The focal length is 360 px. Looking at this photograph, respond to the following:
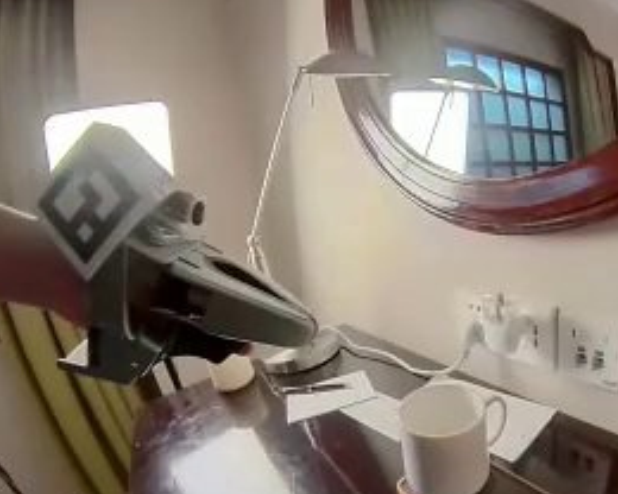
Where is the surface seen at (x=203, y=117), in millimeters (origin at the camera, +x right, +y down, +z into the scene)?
(-364, -441, 1253)

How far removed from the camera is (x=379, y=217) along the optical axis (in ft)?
2.37

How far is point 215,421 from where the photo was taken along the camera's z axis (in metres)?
0.59

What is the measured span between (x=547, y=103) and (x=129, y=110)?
2.805 ft

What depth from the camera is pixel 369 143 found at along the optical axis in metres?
0.66

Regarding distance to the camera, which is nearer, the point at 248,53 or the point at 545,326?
the point at 545,326

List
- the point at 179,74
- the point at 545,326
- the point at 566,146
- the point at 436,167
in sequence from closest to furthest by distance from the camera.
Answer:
the point at 566,146 → the point at 545,326 → the point at 436,167 → the point at 179,74

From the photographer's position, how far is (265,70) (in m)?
1.15

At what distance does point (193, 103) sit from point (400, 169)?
3.049ft

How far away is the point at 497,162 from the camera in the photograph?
16.17 inches

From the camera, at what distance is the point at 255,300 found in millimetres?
227

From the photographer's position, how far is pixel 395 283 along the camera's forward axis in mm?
702

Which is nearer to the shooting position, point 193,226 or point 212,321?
point 212,321

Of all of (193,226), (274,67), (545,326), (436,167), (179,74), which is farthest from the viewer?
(179,74)

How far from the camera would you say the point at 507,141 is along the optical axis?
1.288 ft

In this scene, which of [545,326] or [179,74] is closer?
[545,326]

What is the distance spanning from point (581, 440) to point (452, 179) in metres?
0.39

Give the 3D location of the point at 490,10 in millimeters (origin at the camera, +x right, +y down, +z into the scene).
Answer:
(204, -306, 384)

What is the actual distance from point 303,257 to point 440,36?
828 mm

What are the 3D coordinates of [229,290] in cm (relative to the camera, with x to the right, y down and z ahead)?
(-4.9, 2.6, 22.2)

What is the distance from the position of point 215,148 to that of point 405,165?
85.3 centimetres

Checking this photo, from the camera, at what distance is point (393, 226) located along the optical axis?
2.233 ft

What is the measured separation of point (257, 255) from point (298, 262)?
452 millimetres
